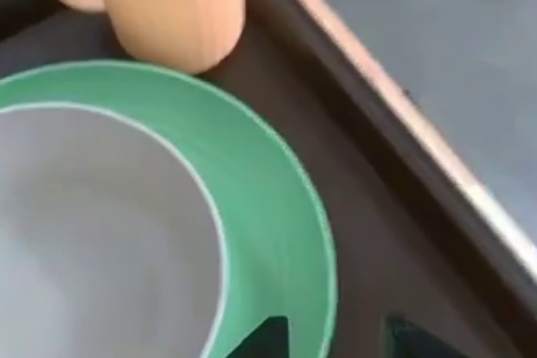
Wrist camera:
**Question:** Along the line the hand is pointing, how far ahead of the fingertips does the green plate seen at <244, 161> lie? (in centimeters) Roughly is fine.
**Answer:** 21 centimeters.

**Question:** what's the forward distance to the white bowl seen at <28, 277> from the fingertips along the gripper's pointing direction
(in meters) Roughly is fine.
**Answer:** 0.17 meters.

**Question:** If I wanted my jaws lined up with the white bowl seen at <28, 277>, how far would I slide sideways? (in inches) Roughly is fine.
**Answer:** Left 6 inches.

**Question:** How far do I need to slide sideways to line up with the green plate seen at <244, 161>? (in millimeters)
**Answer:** Left 31 millimeters.

